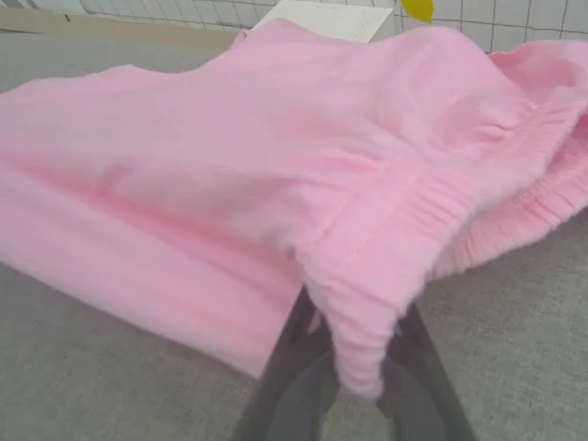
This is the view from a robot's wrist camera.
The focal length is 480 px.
Query: Find the distance between the flat white sheet at [328, 19] and the camera. In m, please. Leave out the unit.
Result: 0.738
Query: For the surface at [54, 62] and the surface at [453, 320], whose distance to the camera is larger?
Result: surface at [54, 62]
Query: So which is further, the surface at [184, 367] or the surface at [41, 305]?
Result: surface at [41, 305]
Query: Checking: how far is the surface at [8, 314] from my camera right now (m)? Leave out the unit.
Result: 0.201
Query: In this photo, does the surface at [227, 411] lie less than 0.1 m from the point the shot was taken from?
Result: no
Query: Distance of the surface at [149, 34] from the lens (m)? Leave out the unit.
Result: 1.064
